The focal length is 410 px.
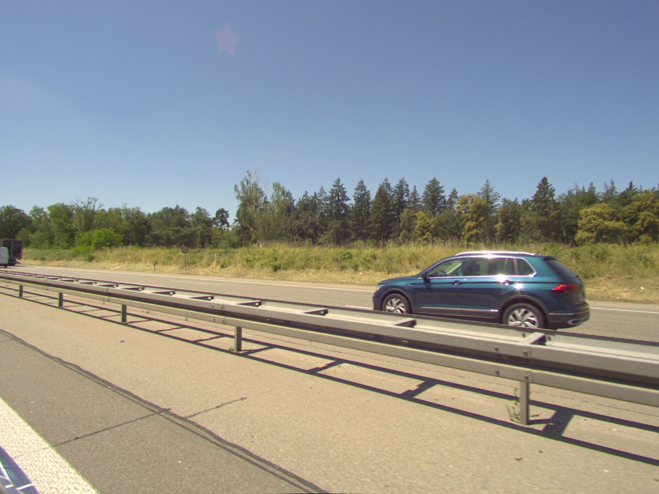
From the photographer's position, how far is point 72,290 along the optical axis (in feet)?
31.4

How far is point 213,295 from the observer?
53.7 ft

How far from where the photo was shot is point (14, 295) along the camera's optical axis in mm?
14362

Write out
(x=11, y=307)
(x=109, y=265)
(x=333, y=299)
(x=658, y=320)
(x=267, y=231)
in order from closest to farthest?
(x=658, y=320)
(x=11, y=307)
(x=333, y=299)
(x=109, y=265)
(x=267, y=231)

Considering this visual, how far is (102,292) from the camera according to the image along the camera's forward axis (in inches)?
336

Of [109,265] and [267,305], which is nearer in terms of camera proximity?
[267,305]

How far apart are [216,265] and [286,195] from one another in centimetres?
3241

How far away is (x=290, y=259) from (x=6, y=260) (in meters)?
37.6

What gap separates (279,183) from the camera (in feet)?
242

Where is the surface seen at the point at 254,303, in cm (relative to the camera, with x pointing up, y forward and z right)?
(-180, 1351, -248)

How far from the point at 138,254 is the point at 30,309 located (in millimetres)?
48414

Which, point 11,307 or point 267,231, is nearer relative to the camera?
point 11,307

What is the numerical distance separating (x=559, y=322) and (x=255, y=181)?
65.9 m

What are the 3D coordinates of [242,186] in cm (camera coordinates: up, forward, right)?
(976, 6723, -1436)

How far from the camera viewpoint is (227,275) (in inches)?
1471

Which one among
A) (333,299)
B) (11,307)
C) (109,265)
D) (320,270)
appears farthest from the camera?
(109,265)

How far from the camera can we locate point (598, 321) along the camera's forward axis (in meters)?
6.87

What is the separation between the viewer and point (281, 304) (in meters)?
13.3

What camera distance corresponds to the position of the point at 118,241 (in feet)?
227

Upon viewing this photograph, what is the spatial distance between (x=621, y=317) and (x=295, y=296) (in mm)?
11942

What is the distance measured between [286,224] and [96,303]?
60.2 meters

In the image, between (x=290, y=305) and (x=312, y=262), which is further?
(x=312, y=262)

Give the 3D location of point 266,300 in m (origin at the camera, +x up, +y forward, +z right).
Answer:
(-1.87, 14.71, -2.27)
